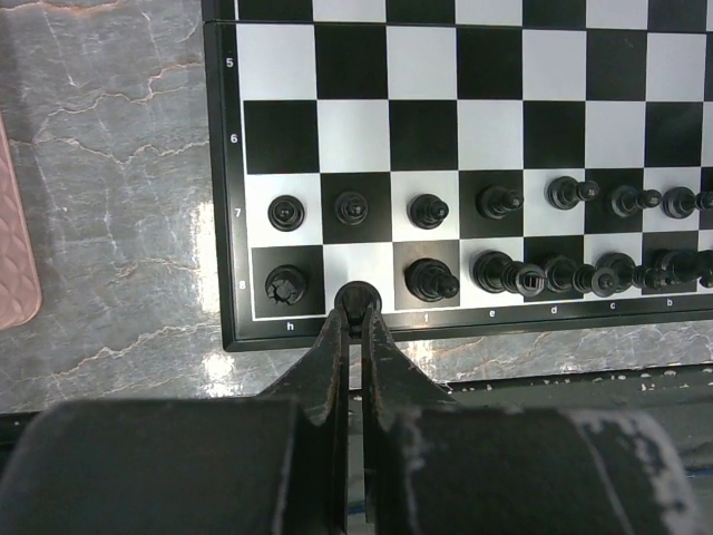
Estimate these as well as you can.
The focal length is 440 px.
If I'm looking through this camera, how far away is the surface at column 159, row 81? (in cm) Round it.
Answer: 20
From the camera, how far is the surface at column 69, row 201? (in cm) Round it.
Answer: 20
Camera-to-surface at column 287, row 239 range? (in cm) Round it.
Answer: 19
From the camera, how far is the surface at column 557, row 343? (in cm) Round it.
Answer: 23
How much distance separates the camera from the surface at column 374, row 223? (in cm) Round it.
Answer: 20
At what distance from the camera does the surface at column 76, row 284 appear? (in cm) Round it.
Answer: 20
